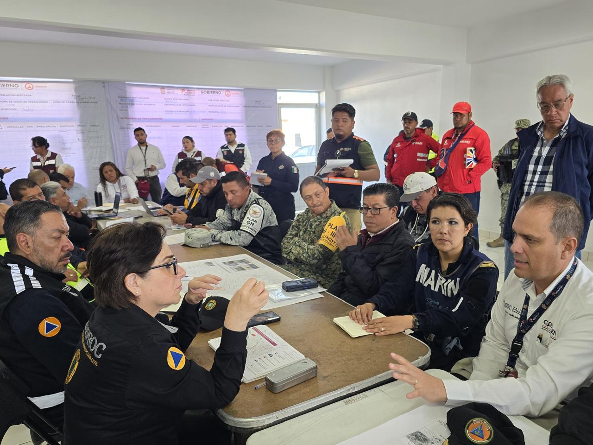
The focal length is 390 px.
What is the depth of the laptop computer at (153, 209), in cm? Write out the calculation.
Edges: (139, 202), (165, 214)
Physical span across the line of sight ≈ 32.5 cm
Apparent span = sqrt((165 - 139)^2 + (214 - 202)^2) = 29 px
Depth = focal length * physical span / apparent span = 390 * 32.5 / 29 = 437.1 cm
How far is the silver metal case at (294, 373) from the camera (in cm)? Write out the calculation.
Edges: (266, 386), (316, 364)
Physical span across the line of sight ≈ 16.8 cm
Apparent span = sqrt((316 - 266)^2 + (386 - 364)^2) = 55 px
Depth = focal length * physical span / apparent span = 390 * 16.8 / 55 = 119.1 cm
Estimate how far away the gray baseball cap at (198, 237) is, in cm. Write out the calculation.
Edges: (184, 238), (211, 238)
Physical span across the line of sight ≈ 20.4 cm
Apparent span = 211 - 184 = 27 px
Depth = focal length * physical span / apparent span = 390 * 20.4 / 27 = 294.7 cm
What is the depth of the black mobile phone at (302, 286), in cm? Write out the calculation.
Edges: (282, 288), (317, 282)
Physical span across the line of sight ≈ 18.1 cm
Apparent span = sqrt((317 - 282)^2 + (288 - 282)^2) = 36 px
Depth = focal length * physical span / apparent span = 390 * 18.1 / 36 = 196.1 cm
